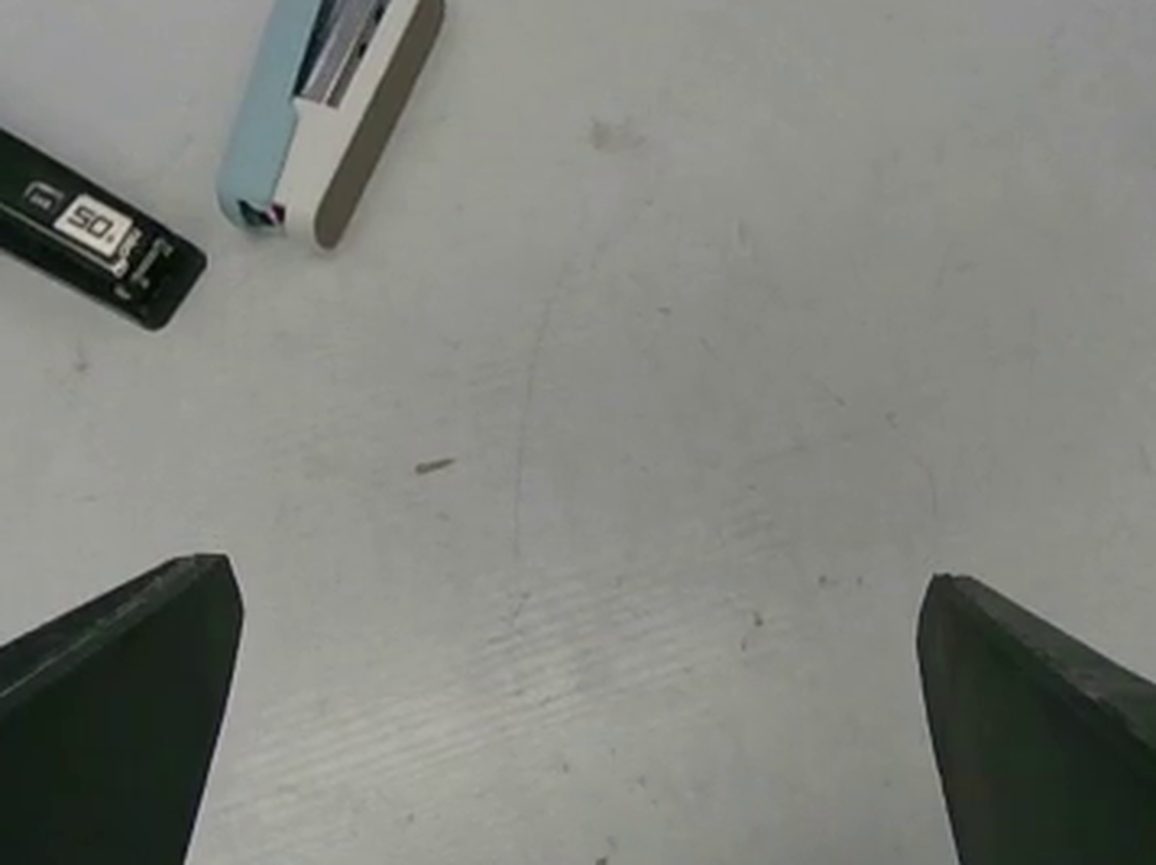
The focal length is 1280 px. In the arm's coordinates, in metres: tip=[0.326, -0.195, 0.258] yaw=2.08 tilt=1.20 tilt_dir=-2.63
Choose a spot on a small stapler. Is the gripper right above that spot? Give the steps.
Small stapler: pixel (351, 34)
Where the gripper would land: (617, 763)
Gap right in the image ≈ -0.091 m
Gap up in the image ≈ 0.234 m
Image right, in the arm's axes = (cos(yaw), sin(yaw)) = (cos(2.08), sin(2.08)) = (-0.487, 0.873)
Image up, in the arm's axes = (-sin(yaw), cos(yaw)) = (-0.873, -0.487)
Move = gap right × image right + gap up × image up = -0.091 × (-0.487, 0.873) + 0.234 × (-0.873, -0.487) = (-0.160, -0.193) m
New position = tip + move = (0.326, -0.195) + (-0.160, -0.193) = (0.166, -0.388) m
Length of the move = √((-0.160)² + (-0.193)²) = 0.251 m
Lined up (within 0.02 m)? 0.251 ≥ 0.02, so no
